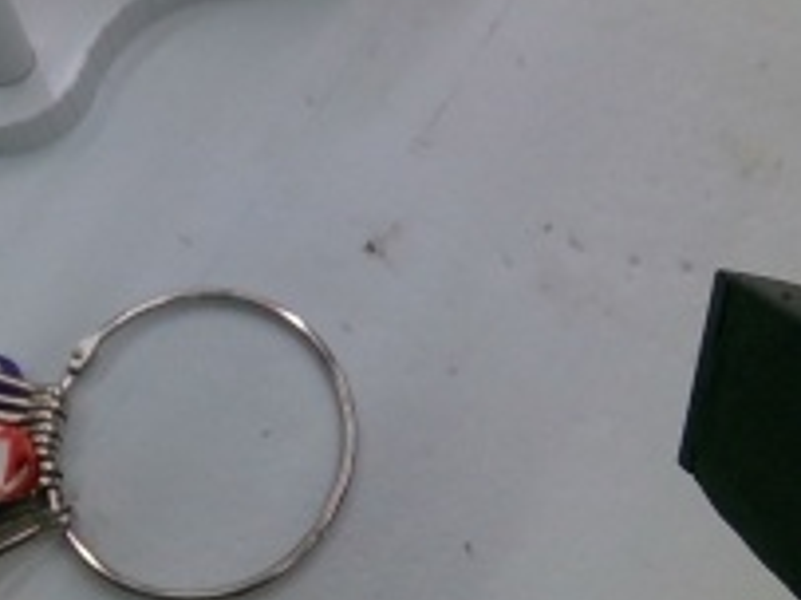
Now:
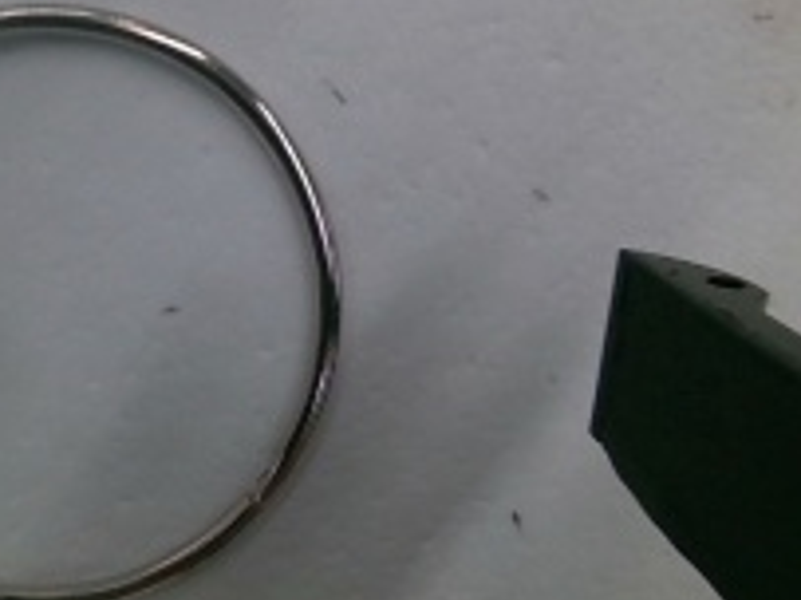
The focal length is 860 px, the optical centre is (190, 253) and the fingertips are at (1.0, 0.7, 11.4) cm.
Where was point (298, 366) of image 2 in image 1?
[334, 462]
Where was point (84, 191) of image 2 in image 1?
[222, 375]
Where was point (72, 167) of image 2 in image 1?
[217, 364]
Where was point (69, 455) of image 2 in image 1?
[210, 515]
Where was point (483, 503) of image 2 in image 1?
[448, 538]
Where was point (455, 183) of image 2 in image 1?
[409, 367]
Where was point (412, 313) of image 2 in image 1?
[393, 431]
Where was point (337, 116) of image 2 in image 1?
[347, 337]
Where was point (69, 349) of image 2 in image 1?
[211, 456]
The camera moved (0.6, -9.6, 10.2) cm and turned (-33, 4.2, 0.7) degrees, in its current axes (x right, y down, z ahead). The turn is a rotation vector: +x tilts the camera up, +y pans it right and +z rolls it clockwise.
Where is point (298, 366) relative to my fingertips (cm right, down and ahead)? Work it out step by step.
Match in image 1: (334, 462)
Lens distortion: small
Without the rotation = (334, 462) rotated by (33, -4.2, -0.7) degrees = (271, -50)
Parallax in y = -50 − 366 = -416 px
Pixels from centre = -50 − 253 = -303 px
Depth = (focal length × move down − pixels from centre × move ahead) / parallax = (860 × (-9.6) − (-303) × 10.2) / (-416) = (-8256 − (-3090.6)) / (-416) = -5165.4 / (-416) = 12.4 cm
Right of the camera = (x − centre x) × depth / focal length = (298 − 190) × 12.4 / 860 = 1.6 cm
Down from the camera = (y − centre y) × depth / focal length = (366 − 253) × 12.4 / 860 = 1.6 cm
From the fingertips = (right, down, depth) − fingertips = (1.6, 1.6, 12.4) − (1.0, 0.7, 11.4) = (0.6, 0.9, 1.0) cm
Between the fingers? maybe
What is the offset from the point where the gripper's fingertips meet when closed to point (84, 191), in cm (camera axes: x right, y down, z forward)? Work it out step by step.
Match in image 1: (222, 375)
Lens distortion: small
Without the rotation = (222, 375) rotated by (33, -4.2, -0.7) degrees = (155, -147)
Parallax in y = -147 − 191 = -338 px
Pixels from centre = -147 − 253 = -400 px
Depth = (focal length × move down − pixels from centre × move ahead) / parallax = (860 × (-9.6) − (-400) × 10.2) / (-338) = (-8256 − (-4080)) / (-338) = -4176 / (-338) = 12.4 cm
Right of the camera = (x − centre x) × depth / focal length = (84 − 190) × 12.4 / 860 = -1.5 cm
Down from the camera = (y − centre y) × depth / focal length = (191 − 253) × 12.4 / 860 = -0.9 cm
From the fingertips = (right, down, depth) − fingertips = (-1.5, -0.9, 12.4) − (1.0, 0.7, 11.4) = (-2.5, -1.6, 1.0) cm
Between the fingers? maybe
